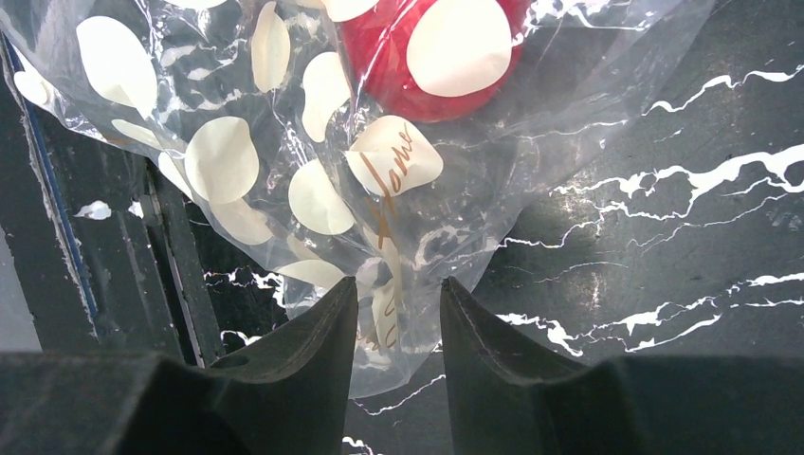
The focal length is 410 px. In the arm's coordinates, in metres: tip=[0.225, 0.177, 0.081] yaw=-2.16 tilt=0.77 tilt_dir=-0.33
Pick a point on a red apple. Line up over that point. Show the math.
Red apple: pixel (377, 32)
Going straight down, the gripper lands at: (429, 250)
Offset right in the image ≈ 0.002 m
Offset up in the image ≈ 0.077 m
Image right, in the arm's axes = (cos(yaw), sin(yaw)) = (cos(-2.16), sin(-2.16)) = (-0.556, -0.831)
Image up, in the arm's axes = (-sin(yaw), cos(yaw)) = (0.831, -0.556)
Move = offset right × image right + offset up × image up = 0.002 × (-0.556, -0.831) + 0.077 × (0.831, -0.556) = (0.063, -0.044) m
Target = tip + move = (0.225, 0.177) + (0.063, -0.044) = (0.288, 0.133) m
Length of the move = √(0.063² + (-0.044)²) = 0.077 m
Lined up to begin with (within 0.02 m)? 0.077 ≥ 0.02, so no
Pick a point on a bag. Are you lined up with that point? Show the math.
Bag: pixel (361, 125)
Going straight down, the gripper lands at: (429, 250)
Offset right in the image ≈ -0.006 m
Offset up in the image ≈ 0.055 m
Image right, in the arm's axes = (cos(yaw), sin(yaw)) = (cos(-2.16), sin(-2.16)) = (-0.556, -0.831)
Image up, in the arm's axes = (-sin(yaw), cos(yaw)) = (0.831, -0.556)
Move = offset right × image right + offset up × image up = -0.006 × (-0.556, -0.831) + 0.055 × (0.831, -0.556) = (0.049, -0.026) m
Target = tip + move = (0.225, 0.177) + (0.049, -0.026) = (0.274, 0.151) m
Length of the move = √(0.049² + (-0.026)²) = 0.055 m
Lined up (within 0.02 m)? 0.055 ≥ 0.02, so no
